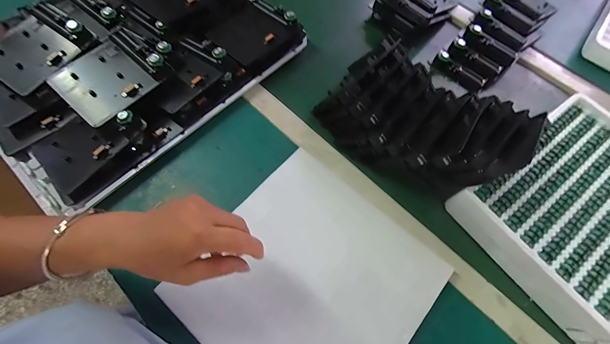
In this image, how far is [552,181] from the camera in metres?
0.406

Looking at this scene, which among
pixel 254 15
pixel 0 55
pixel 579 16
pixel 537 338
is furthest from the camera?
pixel 579 16

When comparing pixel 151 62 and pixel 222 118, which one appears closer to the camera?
pixel 151 62

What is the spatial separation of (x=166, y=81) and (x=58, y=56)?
156mm

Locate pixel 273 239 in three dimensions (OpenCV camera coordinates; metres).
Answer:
(-0.045, 0.096, 0.420)

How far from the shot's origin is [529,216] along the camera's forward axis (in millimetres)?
382

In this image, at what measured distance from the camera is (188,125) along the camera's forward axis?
445 millimetres

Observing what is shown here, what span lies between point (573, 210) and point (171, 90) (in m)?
0.574

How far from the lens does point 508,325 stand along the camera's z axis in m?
0.367

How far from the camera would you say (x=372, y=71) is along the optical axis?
433 millimetres

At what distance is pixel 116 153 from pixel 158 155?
0.166 feet

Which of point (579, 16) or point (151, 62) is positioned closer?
point (151, 62)

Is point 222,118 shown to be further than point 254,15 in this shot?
No

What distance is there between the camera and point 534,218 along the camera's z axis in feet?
1.249

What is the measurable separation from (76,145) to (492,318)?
0.594 metres

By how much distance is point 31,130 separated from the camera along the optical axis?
42.4 cm

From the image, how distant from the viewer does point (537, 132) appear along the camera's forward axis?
0.374 metres

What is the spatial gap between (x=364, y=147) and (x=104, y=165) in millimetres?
352

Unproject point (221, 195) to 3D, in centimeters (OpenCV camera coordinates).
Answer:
(-12.3, 3.4, 43.5)

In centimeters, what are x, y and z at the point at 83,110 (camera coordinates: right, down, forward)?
(-29.7, -8.3, 40.4)

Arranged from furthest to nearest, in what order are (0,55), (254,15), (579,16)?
1. (579,16)
2. (254,15)
3. (0,55)

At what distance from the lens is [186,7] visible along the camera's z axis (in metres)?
0.503

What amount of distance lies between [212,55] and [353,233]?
346 mm
